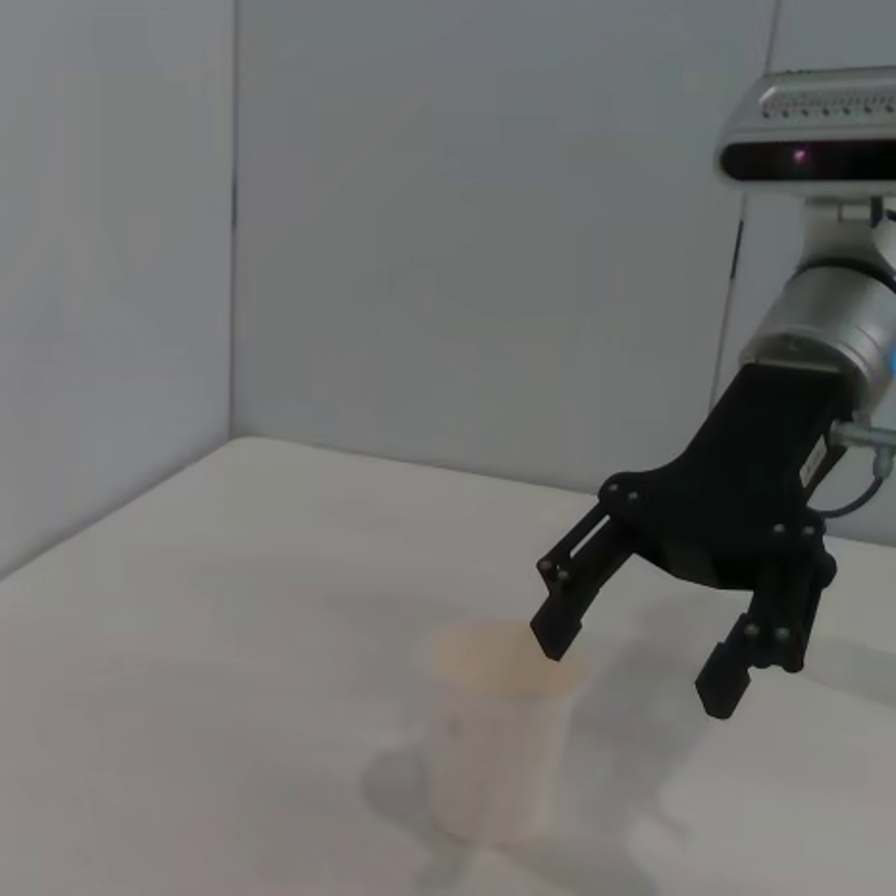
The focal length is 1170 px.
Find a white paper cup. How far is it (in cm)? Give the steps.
Location: (503, 702)
Opposite edges: (503, 621), (503, 843)
Size in the image = 843 - 621 = 222 px
Actual size: about 9.6 cm
Depth = focal length * actual size / size in the image = 1170 * 9.6 / 222 = 50.6 cm
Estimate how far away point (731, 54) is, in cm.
80.7
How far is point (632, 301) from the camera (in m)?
0.878
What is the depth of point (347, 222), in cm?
92.2
